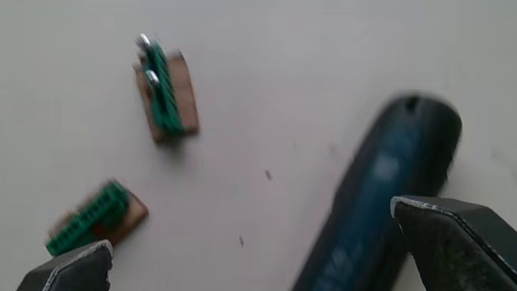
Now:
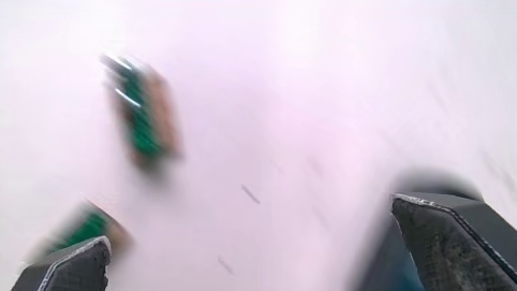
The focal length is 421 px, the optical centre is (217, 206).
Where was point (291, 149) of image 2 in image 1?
[305, 133]
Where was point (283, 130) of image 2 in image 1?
[298, 114]
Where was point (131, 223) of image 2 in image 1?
[150, 198]
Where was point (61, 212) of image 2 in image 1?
[82, 185]
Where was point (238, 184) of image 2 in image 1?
[254, 163]
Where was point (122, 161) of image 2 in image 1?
[143, 139]
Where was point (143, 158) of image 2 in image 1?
[163, 137]
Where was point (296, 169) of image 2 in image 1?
[310, 151]
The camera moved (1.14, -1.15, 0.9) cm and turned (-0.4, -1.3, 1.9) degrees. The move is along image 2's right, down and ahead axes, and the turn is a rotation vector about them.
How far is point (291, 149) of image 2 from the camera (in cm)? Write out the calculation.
Same point in image 1: (305, 133)
Lens distortion: small
With the camera's turn undone = (305, 133) rotated by (0.4, 1.3, -1.9) degrees = (313, 127)
Shift in x = 313 - 291 = 22 px
Pixels from centre = 313 - 217 = 96 px
Depth = (focal length · move right - pixels from centre · move ahead) / shift = (421 · 1.14 - 96 · 0.9) / 22 = (479.94 - 86.4) / 22 = 393.54 / 22 = 17.9 cm
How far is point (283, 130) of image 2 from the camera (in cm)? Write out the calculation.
Same point in image 1: (298, 114)
Lens distortion: small
With the camera's turn undone = (298, 114) rotated by (0.4, 1.3, -1.9) degrees = (305, 108)
Shift in x = 305 - 283 = 22 px
Pixels from centre = 305 - 217 = 88 px
Depth = (focal length · move right - pixels from centre · move ahead) / shift = (421 · 1.14 - 88 · 0.9) / 22 = (479.94 - 79.2) / 22 = 400.74 / 22 = 18.2 cm
